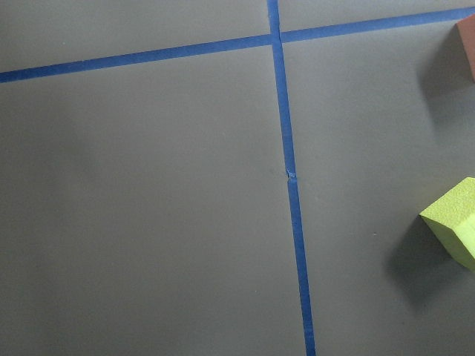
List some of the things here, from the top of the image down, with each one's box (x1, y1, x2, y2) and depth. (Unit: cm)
- red block: [456, 14, 475, 81]; 31.3 cm
- yellow foam cube: [420, 177, 475, 271]; 30.5 cm

